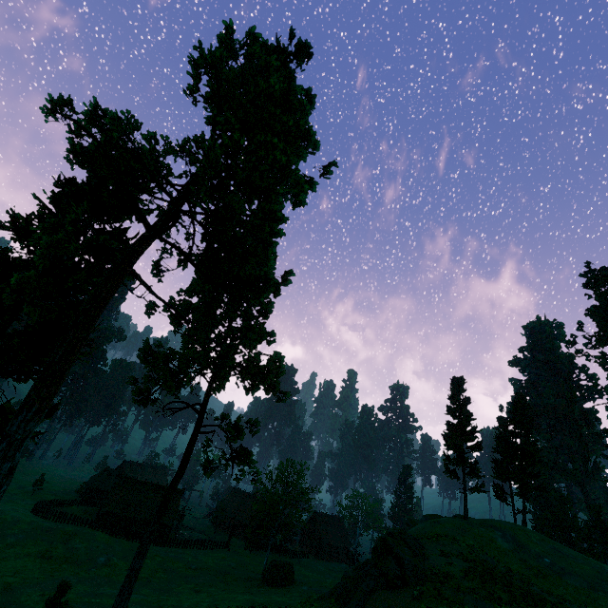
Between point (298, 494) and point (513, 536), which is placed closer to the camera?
point (513, 536)

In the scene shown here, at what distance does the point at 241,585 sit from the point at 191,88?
4939 centimetres

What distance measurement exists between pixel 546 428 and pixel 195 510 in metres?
89.6

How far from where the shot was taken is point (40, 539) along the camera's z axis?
3584 cm

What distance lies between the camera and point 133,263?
1520 cm

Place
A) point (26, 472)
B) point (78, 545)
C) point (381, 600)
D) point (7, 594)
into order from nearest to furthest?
point (381, 600) < point (7, 594) < point (78, 545) < point (26, 472)

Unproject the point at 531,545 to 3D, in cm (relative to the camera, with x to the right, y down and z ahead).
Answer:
(2276, 2418, 3041)

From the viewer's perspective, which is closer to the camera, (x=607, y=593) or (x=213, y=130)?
(x=213, y=130)

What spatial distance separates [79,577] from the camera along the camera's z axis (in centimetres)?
3125

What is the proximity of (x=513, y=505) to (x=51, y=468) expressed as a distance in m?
99.1

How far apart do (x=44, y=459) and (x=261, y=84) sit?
103789 mm

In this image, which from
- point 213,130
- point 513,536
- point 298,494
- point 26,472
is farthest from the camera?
point 26,472

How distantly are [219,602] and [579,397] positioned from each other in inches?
3387

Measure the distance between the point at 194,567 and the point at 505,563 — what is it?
123 feet

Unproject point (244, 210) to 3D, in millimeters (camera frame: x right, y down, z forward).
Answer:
(-3635, -5728, 18609)

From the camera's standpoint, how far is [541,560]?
28562mm

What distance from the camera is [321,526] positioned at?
68.8 meters

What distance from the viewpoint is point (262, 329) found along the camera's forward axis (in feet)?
71.7

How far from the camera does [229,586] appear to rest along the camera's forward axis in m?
35.6

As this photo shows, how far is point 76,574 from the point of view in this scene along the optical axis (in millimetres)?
31688

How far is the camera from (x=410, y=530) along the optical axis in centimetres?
3341

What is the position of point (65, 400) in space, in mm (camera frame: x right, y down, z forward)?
(-62040, 25038, 78938)

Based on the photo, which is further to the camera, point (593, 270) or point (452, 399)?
point (593, 270)
